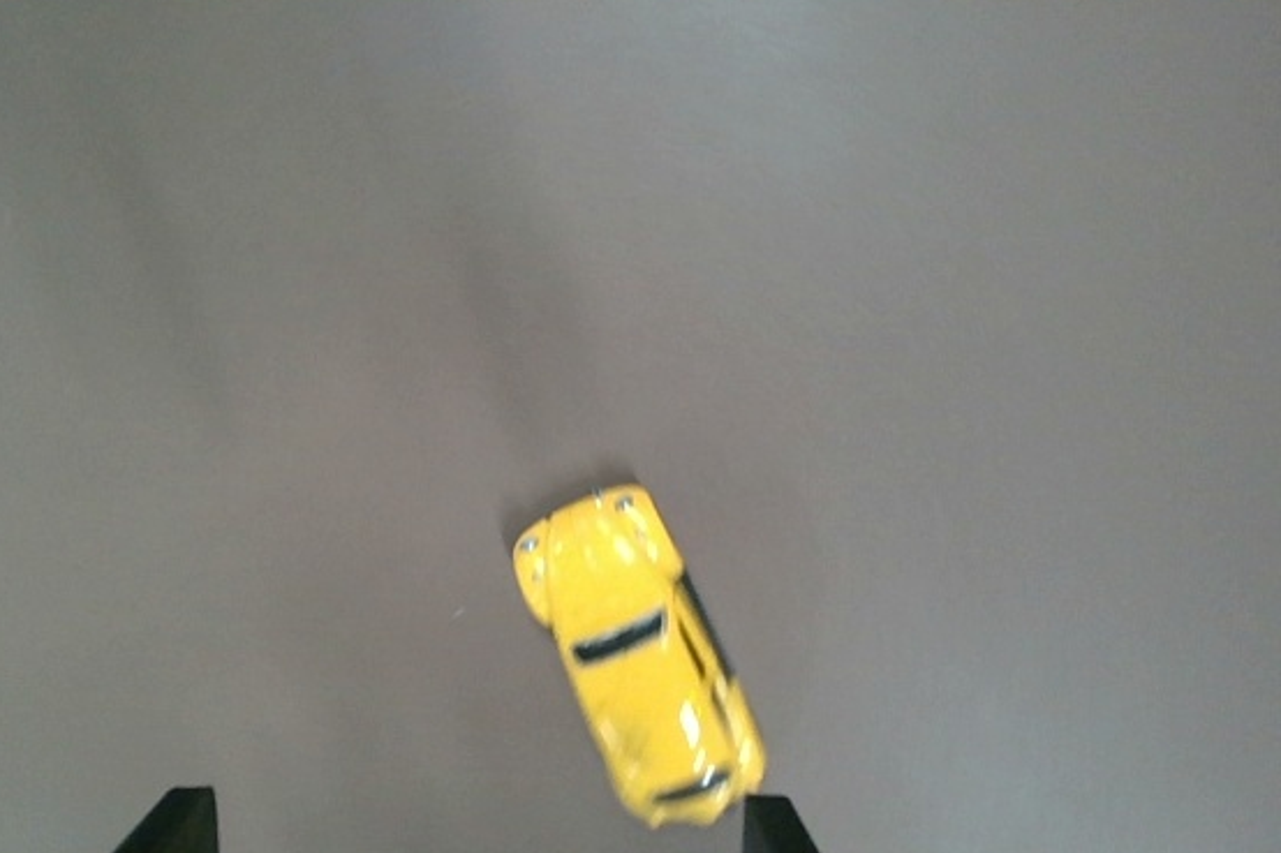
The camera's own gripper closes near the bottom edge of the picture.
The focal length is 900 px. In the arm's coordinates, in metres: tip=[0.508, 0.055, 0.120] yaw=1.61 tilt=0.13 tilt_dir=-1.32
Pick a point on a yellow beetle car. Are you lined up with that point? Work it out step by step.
Yellow beetle car: pixel (600, 569)
Where the gripper would land: (548, 642)
Offset right in the image ≈ 0.015 m
Offset up in the image ≈ 0.022 m
Image right, in the arm's axes = (cos(yaw), sin(yaw)) = (cos(1.61), sin(1.61)) = (-0.039, 0.999)
Image up, in the arm's axes = (-sin(yaw), cos(yaw)) = (-0.999, -0.039)
Move = offset right × image right + offset up × image up = 0.015 × (-0.039, 0.999) + 0.022 × (-0.999, -0.039) = (-0.023, 0.014) m
Goal = tip + move = (0.508, 0.055) + (-0.023, 0.014) = (0.485, 0.069) m
Length of the move = √((-0.023)² + 0.014²) = 0.027 m
Lined up (within 0.02 m)? 0.027 ≥ 0.02, so no
